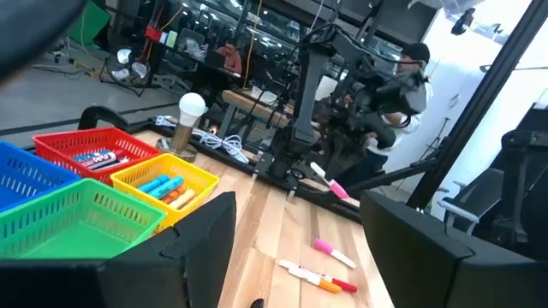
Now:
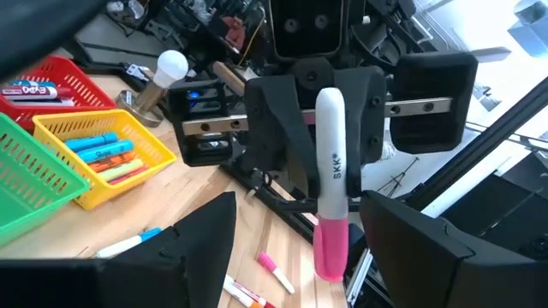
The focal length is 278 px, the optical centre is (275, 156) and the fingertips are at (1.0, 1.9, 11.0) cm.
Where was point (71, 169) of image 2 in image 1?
[149, 205]
